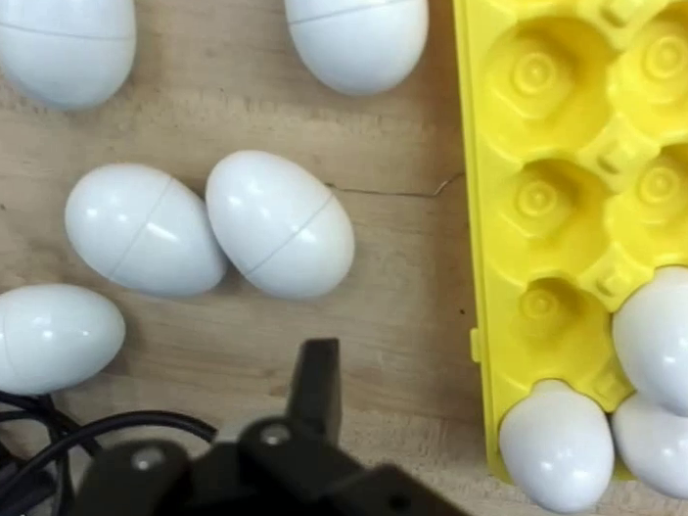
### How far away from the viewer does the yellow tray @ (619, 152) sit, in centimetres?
23.2 centimetres

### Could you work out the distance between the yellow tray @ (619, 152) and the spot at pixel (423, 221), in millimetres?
84 millimetres

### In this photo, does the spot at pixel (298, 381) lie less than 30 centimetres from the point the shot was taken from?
yes

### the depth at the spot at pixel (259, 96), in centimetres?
27.6 centimetres

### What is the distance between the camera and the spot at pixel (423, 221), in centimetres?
28.9 centimetres

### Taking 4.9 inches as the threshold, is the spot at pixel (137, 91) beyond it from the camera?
yes

